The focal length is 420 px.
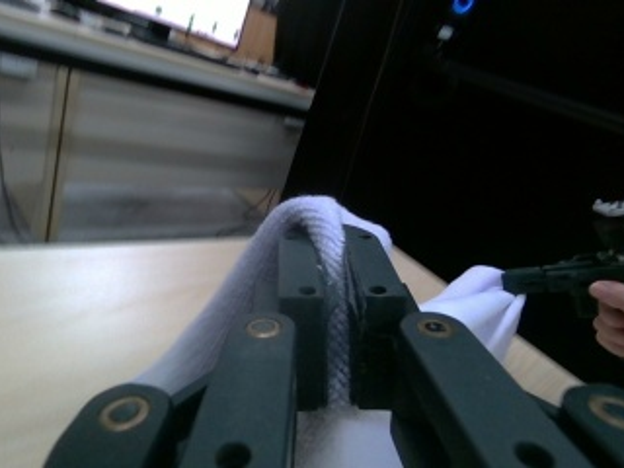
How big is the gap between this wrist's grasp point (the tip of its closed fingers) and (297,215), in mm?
13

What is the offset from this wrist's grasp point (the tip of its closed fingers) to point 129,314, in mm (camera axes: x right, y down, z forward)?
(-176, 71, 277)

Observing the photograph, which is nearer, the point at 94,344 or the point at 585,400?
the point at 585,400

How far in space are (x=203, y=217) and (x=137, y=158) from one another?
1.946 feet

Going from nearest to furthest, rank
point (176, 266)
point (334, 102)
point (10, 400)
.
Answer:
point (10, 400) → point (176, 266) → point (334, 102)

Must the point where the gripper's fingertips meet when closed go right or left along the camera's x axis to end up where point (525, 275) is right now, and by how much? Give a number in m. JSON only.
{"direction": "right", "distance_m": 0.226}

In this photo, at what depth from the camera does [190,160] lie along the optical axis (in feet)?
5.63

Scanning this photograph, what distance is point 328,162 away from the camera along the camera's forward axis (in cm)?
166.1

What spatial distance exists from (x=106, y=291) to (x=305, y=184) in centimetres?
138.3

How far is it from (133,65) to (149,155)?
0.43 meters

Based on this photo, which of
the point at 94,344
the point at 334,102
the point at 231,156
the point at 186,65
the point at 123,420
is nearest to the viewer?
the point at 123,420

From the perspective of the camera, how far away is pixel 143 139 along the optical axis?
1.51 meters

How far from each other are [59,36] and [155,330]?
983mm

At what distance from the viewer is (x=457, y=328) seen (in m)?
0.07

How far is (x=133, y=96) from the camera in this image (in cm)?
139.2

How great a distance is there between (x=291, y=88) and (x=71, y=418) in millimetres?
1570

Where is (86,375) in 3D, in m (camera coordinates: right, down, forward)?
(-0.174, 0.109, 0.313)

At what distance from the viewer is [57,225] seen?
1.43 meters

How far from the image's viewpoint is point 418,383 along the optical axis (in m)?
0.06

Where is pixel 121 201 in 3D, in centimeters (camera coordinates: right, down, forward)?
(-87.8, -14.9, 189.0)

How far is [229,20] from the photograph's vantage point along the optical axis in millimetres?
1536

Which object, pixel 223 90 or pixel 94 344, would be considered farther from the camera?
pixel 223 90

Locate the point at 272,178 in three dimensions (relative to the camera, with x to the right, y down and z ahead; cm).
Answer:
(-20.5, -28.2, 213.6)

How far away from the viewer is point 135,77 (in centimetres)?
120.4

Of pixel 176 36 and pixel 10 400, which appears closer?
pixel 10 400

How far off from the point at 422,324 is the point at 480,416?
0.069 feet

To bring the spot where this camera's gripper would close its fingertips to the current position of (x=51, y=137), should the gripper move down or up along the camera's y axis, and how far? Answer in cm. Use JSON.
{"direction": "up", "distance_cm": 30.8}
